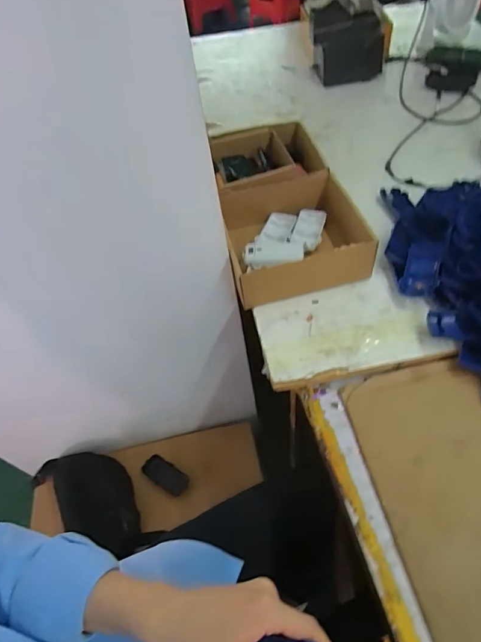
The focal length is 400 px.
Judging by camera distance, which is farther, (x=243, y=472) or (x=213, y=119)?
(x=213, y=119)

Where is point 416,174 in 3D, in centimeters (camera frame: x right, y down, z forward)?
(33.0, -25.8, 76.6)

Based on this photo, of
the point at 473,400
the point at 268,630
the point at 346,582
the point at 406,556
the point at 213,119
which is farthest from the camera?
the point at 213,119

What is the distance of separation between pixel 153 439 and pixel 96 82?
72.2cm

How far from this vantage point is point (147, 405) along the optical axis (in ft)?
2.63

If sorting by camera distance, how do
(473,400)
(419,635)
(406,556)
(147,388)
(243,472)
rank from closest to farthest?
(419,635) → (406,556) → (473,400) → (147,388) → (243,472)

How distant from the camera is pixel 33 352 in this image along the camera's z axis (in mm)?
626

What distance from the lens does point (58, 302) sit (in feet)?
1.96

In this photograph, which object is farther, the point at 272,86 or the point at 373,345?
the point at 272,86

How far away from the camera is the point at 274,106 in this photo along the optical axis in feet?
3.38

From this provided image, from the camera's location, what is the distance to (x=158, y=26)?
33.7cm

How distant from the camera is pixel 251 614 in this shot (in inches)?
10.55

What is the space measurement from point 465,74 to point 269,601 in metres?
1.09

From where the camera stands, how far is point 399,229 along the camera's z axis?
24.97 inches

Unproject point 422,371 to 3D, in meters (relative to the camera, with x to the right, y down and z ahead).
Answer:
(0.248, 0.073, 0.515)

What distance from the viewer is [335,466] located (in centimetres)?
45.4

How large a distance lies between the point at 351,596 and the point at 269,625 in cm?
36.0

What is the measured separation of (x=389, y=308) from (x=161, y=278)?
33.8 centimetres

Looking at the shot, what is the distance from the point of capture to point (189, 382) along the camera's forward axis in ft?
2.50

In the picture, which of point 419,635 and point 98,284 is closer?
point 419,635

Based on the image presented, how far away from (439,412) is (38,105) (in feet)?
1.78

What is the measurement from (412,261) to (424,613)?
45.6cm

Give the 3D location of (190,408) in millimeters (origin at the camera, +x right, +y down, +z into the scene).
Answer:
(-105, 200, 853)
